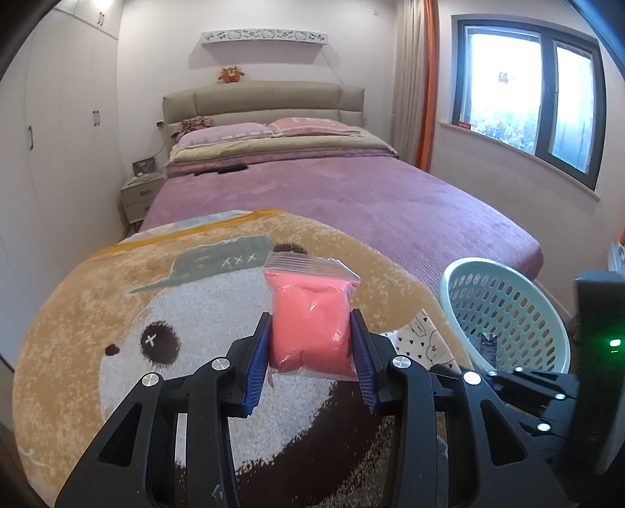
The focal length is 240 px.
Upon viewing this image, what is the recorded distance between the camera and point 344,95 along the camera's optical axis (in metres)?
1.963

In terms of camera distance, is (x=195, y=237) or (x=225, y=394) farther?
(x=195, y=237)

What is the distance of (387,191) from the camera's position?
3.556ft

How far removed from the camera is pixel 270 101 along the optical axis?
1.760 m

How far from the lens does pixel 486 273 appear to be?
1.157 ft

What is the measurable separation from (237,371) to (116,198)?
227.0cm

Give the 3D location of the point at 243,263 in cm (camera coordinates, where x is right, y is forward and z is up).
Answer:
(-8.5, 28.8, -0.6)

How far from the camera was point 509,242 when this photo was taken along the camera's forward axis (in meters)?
0.777

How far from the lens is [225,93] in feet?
5.165

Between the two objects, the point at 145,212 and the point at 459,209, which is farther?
the point at 145,212

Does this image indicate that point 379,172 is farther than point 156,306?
Yes

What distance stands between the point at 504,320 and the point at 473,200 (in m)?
1.056

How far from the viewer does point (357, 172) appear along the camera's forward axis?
4.268 ft

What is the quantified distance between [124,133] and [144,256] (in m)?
2.269

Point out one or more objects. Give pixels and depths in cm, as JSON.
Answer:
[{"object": "pink pouch", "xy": [312, 324], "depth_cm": 10.7}, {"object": "bed", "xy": [390, 203], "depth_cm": 96.1}, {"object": "bear-face rug", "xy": [117, 312], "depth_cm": 20.9}]

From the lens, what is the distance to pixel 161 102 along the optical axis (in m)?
1.506

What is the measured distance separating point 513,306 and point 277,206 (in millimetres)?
814

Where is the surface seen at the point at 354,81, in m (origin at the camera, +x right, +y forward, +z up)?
(0.445, 2.030, 1.894)
